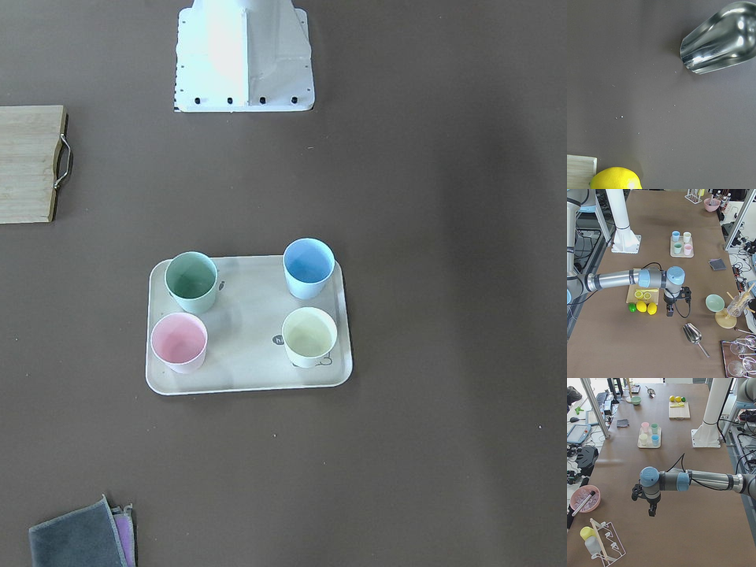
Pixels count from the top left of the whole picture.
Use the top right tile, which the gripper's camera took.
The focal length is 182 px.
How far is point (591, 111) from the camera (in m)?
0.347
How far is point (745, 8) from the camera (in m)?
0.299
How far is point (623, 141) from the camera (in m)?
0.354
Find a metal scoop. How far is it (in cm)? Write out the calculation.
Pixel: (725, 37)
Edges: (718, 11), (751, 58)
Size in the image = √((751 - 718)² + (58 - 11)²) = 57 px
Actual size ≈ 9.8 cm
Distance from the camera = focal length × actual size / size in the image = 182 × 9.8 / 57 = 31.3 cm
